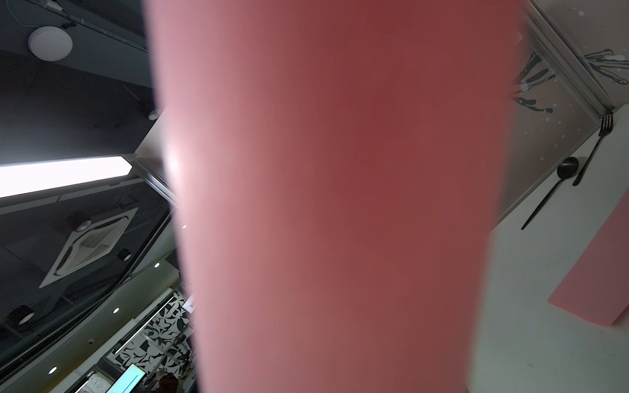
Do you think point (584, 22) or point (597, 125) is closer to the camera? -> point (584, 22)
distance from point (568, 194) to point (597, 175) in mm? Just the number. -> 63
What is the Euclidean distance between point (584, 22) and point (597, 125) in mm? Just the number. -> 265
depth from camera for point (540, 242)
Use mm. Just the number. -> 535
Could you tell me how far apart point (377, 383) and point (520, 227) really are in mm? Just the number. -> 710
Tell me how far into the scene point (520, 227) sits, measured from the camera. Use mm. Just the number. -> 604
When you look at this photo, can you tell me which of the two, point (568, 194) or point (377, 383), is positioned farther away from the camera that took it? -> point (568, 194)
